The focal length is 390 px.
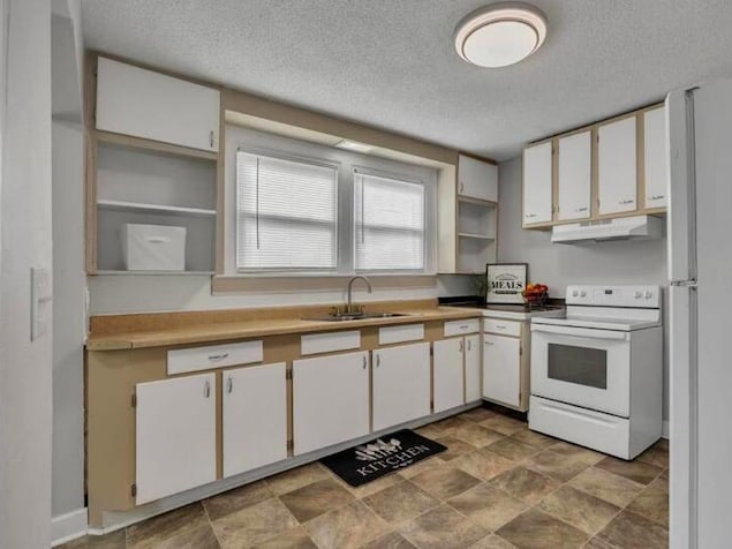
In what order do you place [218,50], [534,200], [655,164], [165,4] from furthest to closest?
[534,200] > [655,164] > [218,50] > [165,4]

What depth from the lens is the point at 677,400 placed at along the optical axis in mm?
1218

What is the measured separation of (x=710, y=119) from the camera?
1169 mm

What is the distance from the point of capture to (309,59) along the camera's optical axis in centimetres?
224

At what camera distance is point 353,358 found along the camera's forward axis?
8.98 ft

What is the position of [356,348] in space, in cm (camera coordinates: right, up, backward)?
(-6, -52, -277)

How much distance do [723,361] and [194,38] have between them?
2.60 metres

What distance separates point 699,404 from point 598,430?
72.3 inches

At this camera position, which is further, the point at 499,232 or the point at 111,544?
the point at 499,232

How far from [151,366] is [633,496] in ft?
8.91

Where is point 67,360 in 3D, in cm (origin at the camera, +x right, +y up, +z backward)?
(-144, -41, -189)

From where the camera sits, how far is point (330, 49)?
7.03 feet

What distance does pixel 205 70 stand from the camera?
235 cm

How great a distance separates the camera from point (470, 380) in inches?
138

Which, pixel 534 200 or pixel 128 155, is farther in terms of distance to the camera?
pixel 534 200

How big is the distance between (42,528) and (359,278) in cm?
278

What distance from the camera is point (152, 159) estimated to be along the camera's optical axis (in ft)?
8.20

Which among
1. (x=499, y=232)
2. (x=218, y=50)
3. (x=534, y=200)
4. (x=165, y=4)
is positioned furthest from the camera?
(x=499, y=232)

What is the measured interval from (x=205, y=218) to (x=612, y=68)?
273cm

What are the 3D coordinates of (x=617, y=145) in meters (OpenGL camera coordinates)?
(1.92, 0.98, -3.00)

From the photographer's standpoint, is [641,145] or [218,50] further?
[641,145]

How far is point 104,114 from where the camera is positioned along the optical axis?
2.11 m

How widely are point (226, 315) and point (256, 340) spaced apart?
518 millimetres
